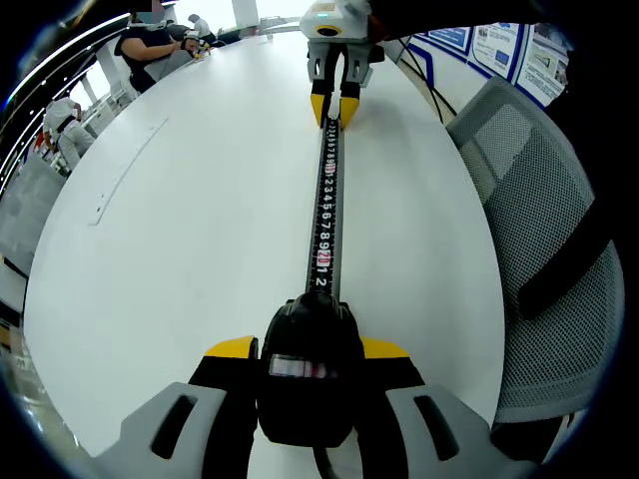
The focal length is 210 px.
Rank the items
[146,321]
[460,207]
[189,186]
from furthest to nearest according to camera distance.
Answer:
1. [189,186]
2. [460,207]
3. [146,321]

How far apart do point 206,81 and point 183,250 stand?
609 mm

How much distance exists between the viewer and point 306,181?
0.733 ft

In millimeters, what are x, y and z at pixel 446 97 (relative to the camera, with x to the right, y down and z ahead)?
(1626, -1795, 1740)

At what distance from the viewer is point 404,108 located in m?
0.305

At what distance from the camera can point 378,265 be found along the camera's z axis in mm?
180

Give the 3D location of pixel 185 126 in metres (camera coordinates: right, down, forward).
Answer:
(-0.255, -0.231, 0.311)

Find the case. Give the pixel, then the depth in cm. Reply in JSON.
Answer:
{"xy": [307, 370], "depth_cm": 7.2}

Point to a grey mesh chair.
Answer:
[544, 230]

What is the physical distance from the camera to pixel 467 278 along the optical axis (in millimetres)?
170

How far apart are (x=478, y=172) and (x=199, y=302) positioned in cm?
41.8

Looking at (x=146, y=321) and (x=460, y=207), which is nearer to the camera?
(x=146, y=321)

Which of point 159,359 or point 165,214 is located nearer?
point 159,359

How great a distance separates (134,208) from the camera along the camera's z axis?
8.86 inches

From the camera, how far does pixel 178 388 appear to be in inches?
2.01

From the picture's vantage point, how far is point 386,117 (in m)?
0.286

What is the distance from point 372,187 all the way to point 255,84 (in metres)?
0.403

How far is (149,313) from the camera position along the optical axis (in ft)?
0.527

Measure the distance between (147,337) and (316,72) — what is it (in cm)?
38.1
